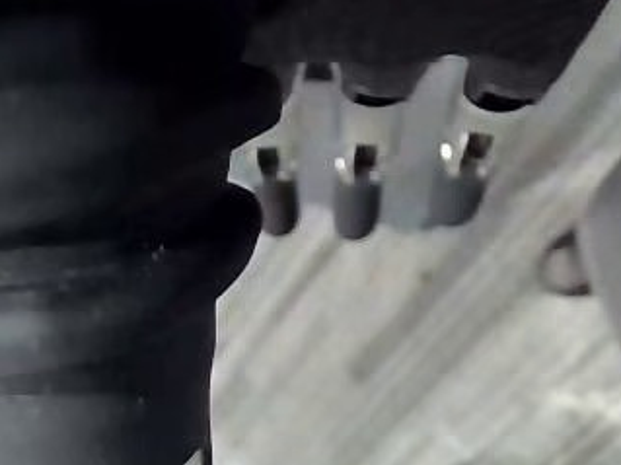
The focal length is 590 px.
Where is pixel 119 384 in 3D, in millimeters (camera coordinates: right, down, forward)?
(-22, 18, 67)

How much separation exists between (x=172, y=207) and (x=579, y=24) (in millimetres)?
85

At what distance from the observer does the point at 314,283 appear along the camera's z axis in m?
0.737

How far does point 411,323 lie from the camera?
669 mm

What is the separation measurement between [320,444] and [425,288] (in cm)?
25.0

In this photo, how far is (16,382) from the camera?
2.42 inches

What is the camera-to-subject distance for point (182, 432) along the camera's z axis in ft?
0.259

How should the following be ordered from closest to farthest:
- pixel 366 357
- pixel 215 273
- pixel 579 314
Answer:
pixel 215 273, pixel 579 314, pixel 366 357

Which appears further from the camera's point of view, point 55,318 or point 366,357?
point 366,357

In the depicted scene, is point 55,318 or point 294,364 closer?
point 55,318

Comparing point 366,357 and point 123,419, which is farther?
point 366,357

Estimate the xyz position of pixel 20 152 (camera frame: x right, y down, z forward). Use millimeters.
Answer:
(-23, -6, 51)

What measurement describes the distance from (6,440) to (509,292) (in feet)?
1.982

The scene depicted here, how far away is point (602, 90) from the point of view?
1.880 ft

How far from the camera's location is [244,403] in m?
0.793

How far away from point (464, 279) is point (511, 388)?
0.130 metres

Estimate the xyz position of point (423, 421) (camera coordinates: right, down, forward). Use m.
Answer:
(0.132, 0.222, 0.660)

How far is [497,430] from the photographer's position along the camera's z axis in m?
0.616

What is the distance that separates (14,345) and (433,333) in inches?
24.78

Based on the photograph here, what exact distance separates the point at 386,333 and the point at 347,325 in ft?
0.171

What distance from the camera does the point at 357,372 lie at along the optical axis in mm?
704

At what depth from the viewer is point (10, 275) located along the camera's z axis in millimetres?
57

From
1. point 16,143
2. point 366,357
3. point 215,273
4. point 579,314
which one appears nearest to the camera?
point 16,143
